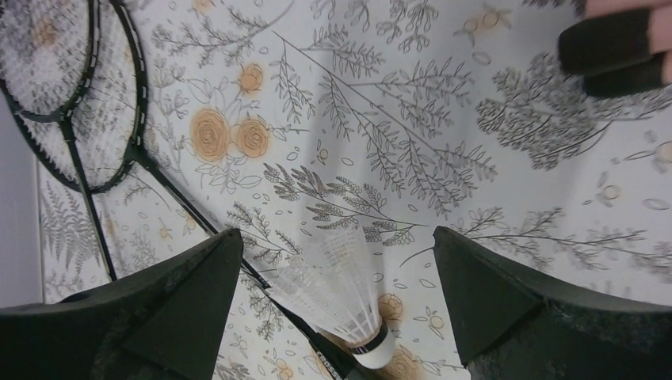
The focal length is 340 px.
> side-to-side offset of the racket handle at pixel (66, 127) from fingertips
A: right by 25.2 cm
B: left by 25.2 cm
B
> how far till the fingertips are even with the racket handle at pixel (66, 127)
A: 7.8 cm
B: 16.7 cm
B
